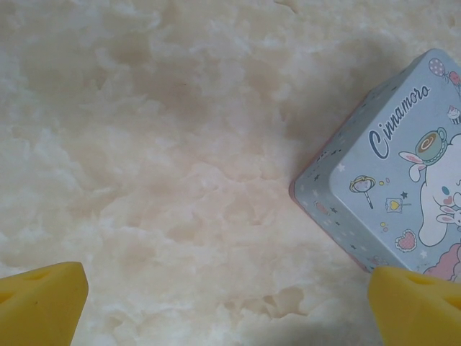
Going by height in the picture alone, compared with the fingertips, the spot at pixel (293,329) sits lower.
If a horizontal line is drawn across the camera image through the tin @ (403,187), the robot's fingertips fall below it.
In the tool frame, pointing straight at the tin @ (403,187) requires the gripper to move down.
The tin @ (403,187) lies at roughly 215 millimeters from the camera.
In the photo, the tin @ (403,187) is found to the right of the gripper.
